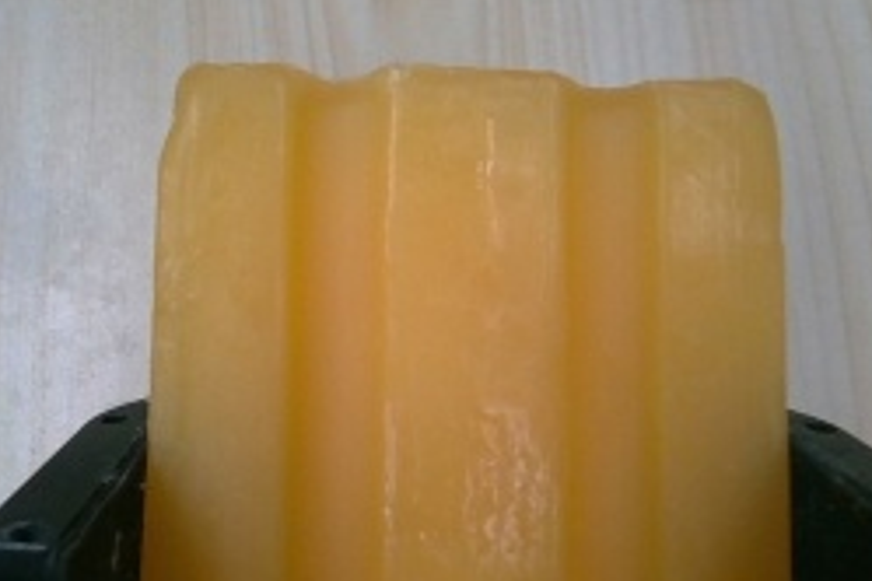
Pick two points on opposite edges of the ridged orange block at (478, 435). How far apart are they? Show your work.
Actual size ≈ 6.7 cm
Endpoints: (152, 435), (786, 435)
Size in the image = 786 - 152 = 634 px
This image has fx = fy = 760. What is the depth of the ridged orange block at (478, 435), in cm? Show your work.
Depth = focal length · actual size / size in the image = 760 · 6.7 / 634 = 8.0 cm
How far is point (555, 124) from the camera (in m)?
0.082
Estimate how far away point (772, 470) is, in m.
0.080
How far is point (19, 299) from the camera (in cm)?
18.7
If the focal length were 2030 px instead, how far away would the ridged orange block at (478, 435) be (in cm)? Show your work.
Depth = focal length · actual size / size in the image = 2030 · 6.7 / 634 = 21.5 cm
